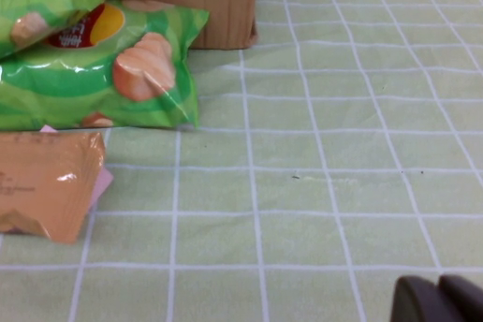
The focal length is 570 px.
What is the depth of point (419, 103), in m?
0.43
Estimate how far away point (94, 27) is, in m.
0.38
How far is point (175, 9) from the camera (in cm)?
42.6
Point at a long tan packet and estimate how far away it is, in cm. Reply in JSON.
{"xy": [25, 182], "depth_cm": 28.9}
